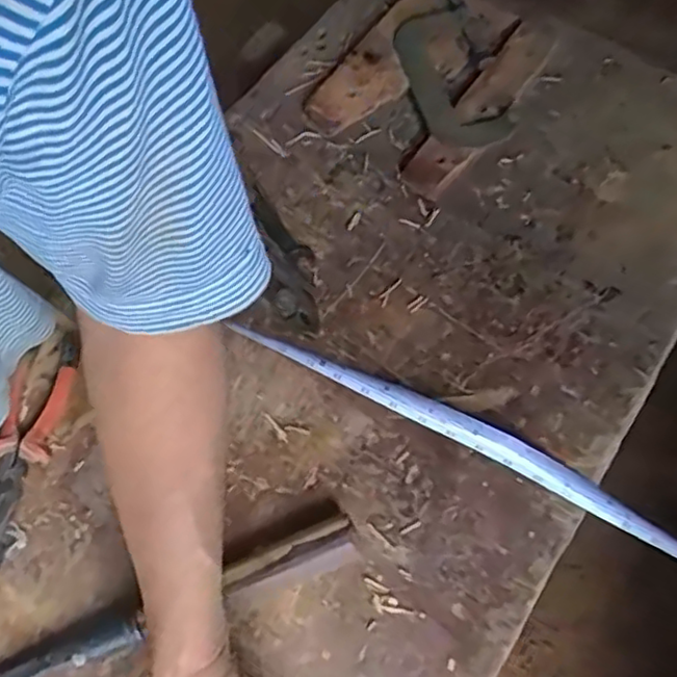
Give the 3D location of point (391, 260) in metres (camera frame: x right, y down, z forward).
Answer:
(0.048, -0.074, 0.633)

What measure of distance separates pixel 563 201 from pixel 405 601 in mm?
399

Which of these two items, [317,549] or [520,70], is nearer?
[317,549]

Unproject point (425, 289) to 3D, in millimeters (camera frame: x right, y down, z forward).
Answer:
(78, -46, 624)

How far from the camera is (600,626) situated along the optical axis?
47.50 inches

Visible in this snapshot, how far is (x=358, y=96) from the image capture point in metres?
0.688

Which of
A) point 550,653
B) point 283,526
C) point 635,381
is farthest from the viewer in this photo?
point 550,653

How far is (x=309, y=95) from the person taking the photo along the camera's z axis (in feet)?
2.267

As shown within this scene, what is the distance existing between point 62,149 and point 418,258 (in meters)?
0.445

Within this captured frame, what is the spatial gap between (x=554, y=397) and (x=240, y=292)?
34.3 centimetres

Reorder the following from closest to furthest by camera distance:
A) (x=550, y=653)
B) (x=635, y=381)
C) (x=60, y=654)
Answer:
(x=60, y=654) < (x=635, y=381) < (x=550, y=653)

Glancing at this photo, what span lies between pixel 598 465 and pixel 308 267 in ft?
0.974

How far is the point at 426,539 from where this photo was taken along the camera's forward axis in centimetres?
53.8

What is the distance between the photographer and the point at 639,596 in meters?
1.216

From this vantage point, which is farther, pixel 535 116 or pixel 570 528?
pixel 535 116

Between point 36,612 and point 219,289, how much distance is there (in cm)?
31.4

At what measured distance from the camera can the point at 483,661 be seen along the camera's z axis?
1.665 feet

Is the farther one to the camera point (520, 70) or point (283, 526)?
point (520, 70)

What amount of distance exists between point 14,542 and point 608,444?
482mm

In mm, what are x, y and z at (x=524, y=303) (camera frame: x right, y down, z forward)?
(165, -33, 622)

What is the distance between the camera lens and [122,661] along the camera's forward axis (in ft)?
1.569

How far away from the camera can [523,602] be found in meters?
0.527

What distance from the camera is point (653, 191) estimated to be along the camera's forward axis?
68.8 cm
